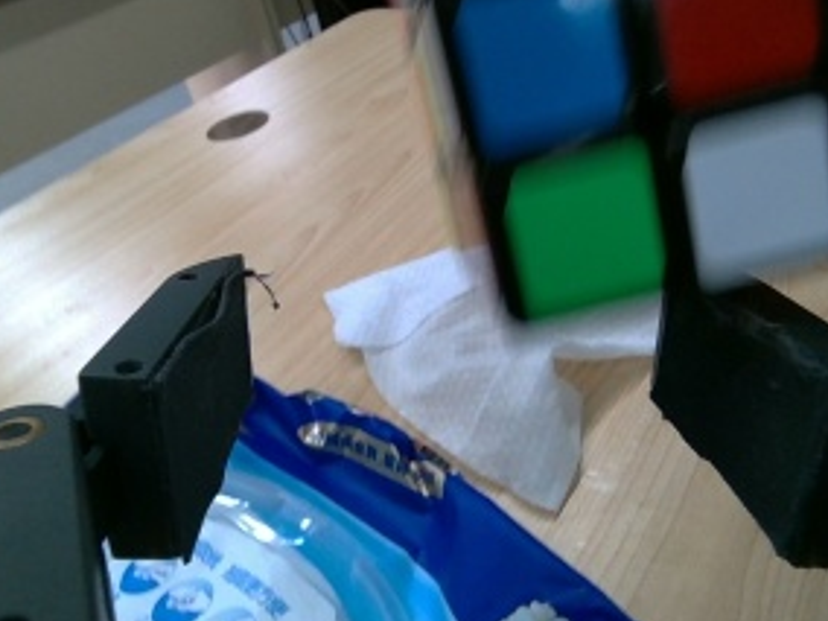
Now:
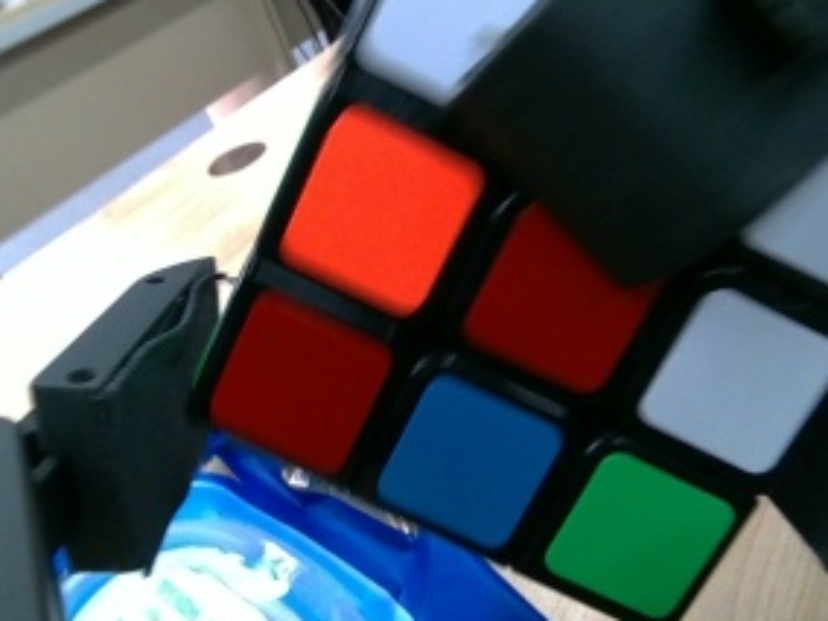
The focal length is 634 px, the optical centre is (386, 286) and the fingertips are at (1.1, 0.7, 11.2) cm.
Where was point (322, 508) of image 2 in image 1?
[336, 468]
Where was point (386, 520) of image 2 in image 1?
[404, 481]
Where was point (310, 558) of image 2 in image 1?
[328, 515]
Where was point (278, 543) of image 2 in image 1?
[296, 498]
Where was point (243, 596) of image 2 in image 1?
[262, 542]
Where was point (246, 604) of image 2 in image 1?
[266, 550]
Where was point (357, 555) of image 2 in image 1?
[374, 515]
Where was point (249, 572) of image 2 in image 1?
[268, 522]
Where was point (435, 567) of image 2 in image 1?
[461, 527]
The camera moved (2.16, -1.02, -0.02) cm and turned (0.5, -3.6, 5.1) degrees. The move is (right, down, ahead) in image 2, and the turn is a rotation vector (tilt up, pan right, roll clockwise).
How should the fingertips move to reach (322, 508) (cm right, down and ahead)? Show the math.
Match in image 1: (336, 468)
Lens distortion: small
Corrected for the turn = (336, 468) rotated by (-0.5, 3.6, -5.1) degrees = (392, 476)
Shift in x = 392 - 322 = 70 px
Pixels from centre = 392 - 386 = 6 px
Depth = (focal length · move right - pixels from centre · move ahead) / shift = (634 · 2.16 - 6 · (-0.02)) / 70 = (1369.44 - (-0.12)) / 70 = 1369.56 / 70 = 19.6 cm
Right of the camera = (x - centre x) · depth / focal length = (322 - 386) · 19.6 / 634 = -2.0 cm
Down from the camera = (y - centre y) · depth / focal length = (508 - 286) · 19.6 / 634 = 6.9 cm
Offset = (right, down, depth) - fingertips = (-2.0, 6.9, 19.6) - (1.1, 0.7, 11.2) = (-3.1, 6.2, 8.4) cm
Between the fingers? no
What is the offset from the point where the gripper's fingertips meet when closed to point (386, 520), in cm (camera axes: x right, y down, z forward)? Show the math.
Match in image 1: (404, 481)
Lens distortion: small
Corrected for the turn = (404, 481) rotated by (-0.5, 3.6, -5.1) degrees = (462, 484)
Shift in x = 462 - 386 = 76 px
Pixels from centre = 462 - 386 = 76 px
Depth = (focal length · move right - pixels from centre · move ahead) / shift = (634 · 2.16 - 76 · (-0.02)) / 76 = (1369.44 - (-1.52)) / 76 = 1370.96 / 76 = 18.0 cm
Right of the camera = (x - centre x) · depth / focal length = (386 - 386) · 18.0 / 634 = 0.0 cm
Down from the camera = (y - centre y) · depth / focal length = (520 - 286) · 18.0 / 634 = 6.6 cm
Offset = (right, down, depth) - fingertips = (0.0, 6.6, 18.0) - (1.1, 0.7, 11.2) = (-1.1, 5.9, 6.8) cm
Between the fingers? no
